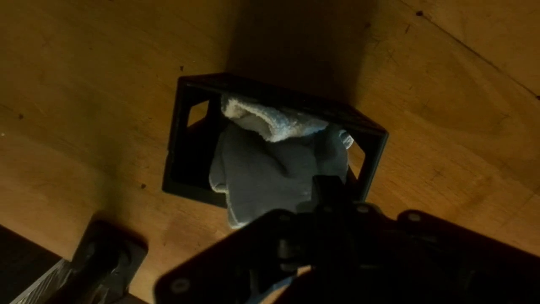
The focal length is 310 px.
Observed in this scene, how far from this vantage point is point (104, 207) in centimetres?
37.3

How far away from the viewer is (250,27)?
11.79 inches

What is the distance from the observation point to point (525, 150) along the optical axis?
0.312 m

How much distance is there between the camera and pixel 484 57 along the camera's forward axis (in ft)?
0.952

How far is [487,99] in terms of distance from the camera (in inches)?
11.86

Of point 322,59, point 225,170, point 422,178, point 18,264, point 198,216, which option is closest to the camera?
point 225,170

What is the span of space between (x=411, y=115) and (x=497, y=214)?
14.9 cm

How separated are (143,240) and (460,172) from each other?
371 mm

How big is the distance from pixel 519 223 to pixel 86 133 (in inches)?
19.15

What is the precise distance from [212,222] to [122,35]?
22.3cm

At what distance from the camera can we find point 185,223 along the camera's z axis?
1.217ft

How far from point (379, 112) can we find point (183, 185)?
0.684 ft

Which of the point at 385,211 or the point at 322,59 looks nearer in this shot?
the point at 322,59

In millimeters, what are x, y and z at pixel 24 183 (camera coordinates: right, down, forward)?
(-295, 36, 371)

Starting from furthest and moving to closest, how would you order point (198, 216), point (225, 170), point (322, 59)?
1. point (198, 216)
2. point (322, 59)
3. point (225, 170)

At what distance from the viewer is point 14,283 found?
0.928 meters

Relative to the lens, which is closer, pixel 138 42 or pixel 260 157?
pixel 260 157

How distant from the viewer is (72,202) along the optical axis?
0.374 meters

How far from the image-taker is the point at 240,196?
0.194 metres

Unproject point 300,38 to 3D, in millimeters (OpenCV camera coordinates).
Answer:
(28, -111, 298)

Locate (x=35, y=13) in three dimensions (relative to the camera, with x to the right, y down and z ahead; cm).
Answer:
(-23.7, -14.2, 31.2)

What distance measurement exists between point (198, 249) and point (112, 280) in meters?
0.117

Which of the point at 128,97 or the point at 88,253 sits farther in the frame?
the point at 88,253
